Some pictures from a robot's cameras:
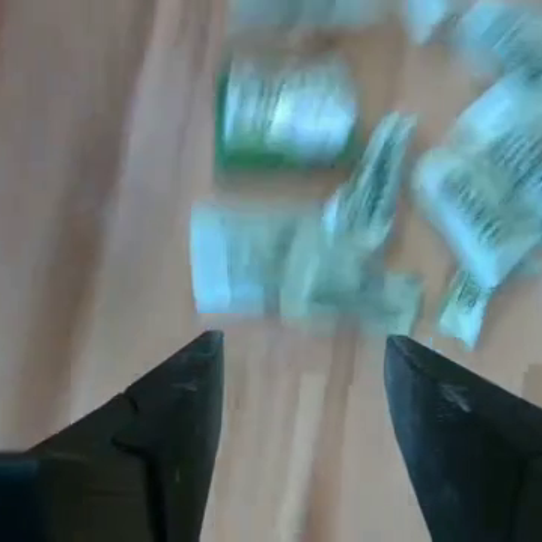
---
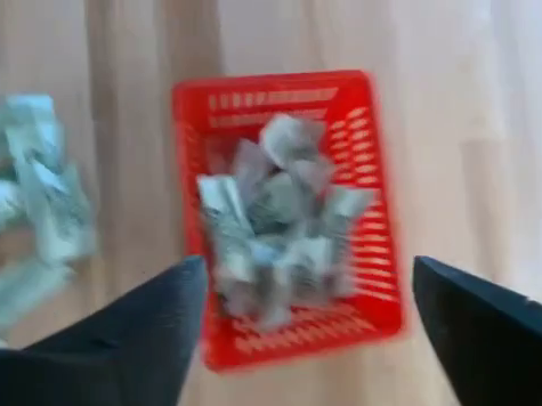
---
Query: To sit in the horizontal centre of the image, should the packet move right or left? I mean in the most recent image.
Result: right
